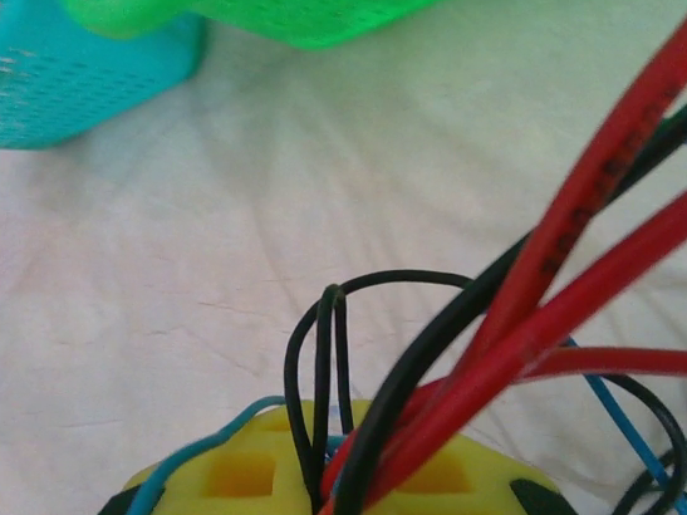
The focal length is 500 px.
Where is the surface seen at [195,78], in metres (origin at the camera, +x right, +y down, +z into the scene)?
(-0.085, -0.102, 0.275)

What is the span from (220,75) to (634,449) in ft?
0.80

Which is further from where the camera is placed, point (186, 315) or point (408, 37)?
point (186, 315)

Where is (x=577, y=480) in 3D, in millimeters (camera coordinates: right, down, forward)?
(66, 63, 143)

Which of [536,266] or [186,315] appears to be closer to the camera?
[536,266]

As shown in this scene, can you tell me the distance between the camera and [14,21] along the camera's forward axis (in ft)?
0.57

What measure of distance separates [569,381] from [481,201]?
6.3cm

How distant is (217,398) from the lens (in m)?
0.23

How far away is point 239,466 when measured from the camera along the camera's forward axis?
72mm

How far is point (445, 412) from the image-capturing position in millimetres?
52

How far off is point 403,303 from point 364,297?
0.02 metres

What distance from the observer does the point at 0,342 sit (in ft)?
1.26

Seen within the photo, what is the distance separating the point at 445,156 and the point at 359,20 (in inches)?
2.38

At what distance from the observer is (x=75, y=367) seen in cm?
31.2

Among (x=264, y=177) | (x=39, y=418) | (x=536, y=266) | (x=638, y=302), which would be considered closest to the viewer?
(x=536, y=266)

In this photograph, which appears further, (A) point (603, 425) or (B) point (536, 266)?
(A) point (603, 425)

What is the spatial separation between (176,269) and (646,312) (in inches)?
8.42

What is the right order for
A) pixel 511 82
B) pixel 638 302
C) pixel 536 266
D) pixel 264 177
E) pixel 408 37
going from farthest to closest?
pixel 264 177 > pixel 408 37 > pixel 511 82 > pixel 638 302 > pixel 536 266

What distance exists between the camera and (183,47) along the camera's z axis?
0.840 feet

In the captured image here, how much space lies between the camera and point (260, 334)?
0.726 feet

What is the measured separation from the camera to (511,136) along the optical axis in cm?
16.6

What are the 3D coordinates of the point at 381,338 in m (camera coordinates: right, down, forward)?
(0.014, 0.030, 0.186)

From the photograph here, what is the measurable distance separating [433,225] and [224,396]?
12.7cm
